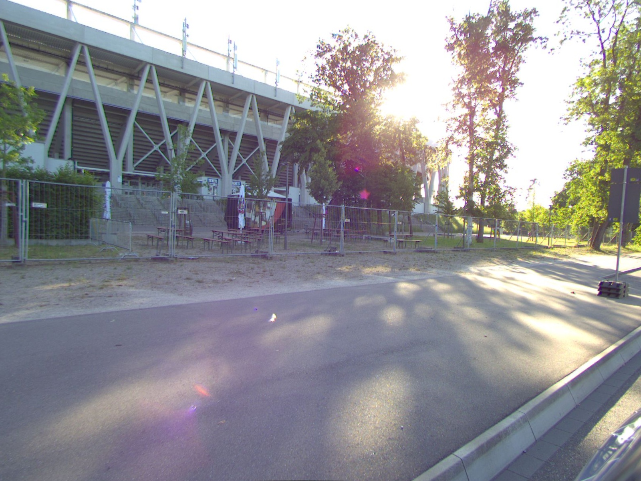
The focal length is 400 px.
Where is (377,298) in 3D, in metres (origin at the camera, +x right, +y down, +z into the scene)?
(1.06, 1.04, 7.45)

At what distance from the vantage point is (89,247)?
1339 cm

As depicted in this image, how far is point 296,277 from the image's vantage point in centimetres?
965

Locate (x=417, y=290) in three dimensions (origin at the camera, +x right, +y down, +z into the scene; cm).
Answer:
(208, 102, 863)

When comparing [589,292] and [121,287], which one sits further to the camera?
[589,292]

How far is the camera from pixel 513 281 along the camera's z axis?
10889mm

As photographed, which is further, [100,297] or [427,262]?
[427,262]

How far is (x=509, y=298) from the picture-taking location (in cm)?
831

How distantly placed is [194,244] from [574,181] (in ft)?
268

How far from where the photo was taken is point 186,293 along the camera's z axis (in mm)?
7077

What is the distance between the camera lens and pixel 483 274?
482 inches

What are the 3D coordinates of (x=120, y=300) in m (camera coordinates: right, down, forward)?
(-3.13, 0.91, 6.12)

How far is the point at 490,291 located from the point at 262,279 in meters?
5.10

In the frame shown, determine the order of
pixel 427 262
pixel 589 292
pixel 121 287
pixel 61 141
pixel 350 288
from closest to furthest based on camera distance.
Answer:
pixel 121 287 < pixel 350 288 < pixel 589 292 < pixel 427 262 < pixel 61 141

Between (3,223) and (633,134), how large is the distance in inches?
1411

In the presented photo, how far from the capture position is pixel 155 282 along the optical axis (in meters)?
7.87

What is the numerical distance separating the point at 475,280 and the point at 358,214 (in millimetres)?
23258

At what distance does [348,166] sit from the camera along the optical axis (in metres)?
34.4

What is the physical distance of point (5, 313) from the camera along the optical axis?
5.06 m

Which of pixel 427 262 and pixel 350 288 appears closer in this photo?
pixel 350 288

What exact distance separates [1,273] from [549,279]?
547 inches

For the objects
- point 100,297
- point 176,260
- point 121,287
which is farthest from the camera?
point 176,260

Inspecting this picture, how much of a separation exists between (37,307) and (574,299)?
32.0 ft
